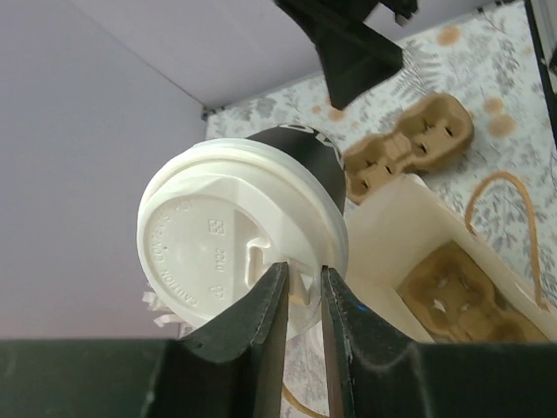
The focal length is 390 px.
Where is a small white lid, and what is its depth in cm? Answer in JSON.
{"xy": [231, 209], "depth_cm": 14.2}
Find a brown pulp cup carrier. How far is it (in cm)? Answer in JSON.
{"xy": [433, 132], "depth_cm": 61.6}
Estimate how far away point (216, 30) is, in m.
0.78
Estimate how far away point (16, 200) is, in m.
0.60
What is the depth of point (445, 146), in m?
0.56
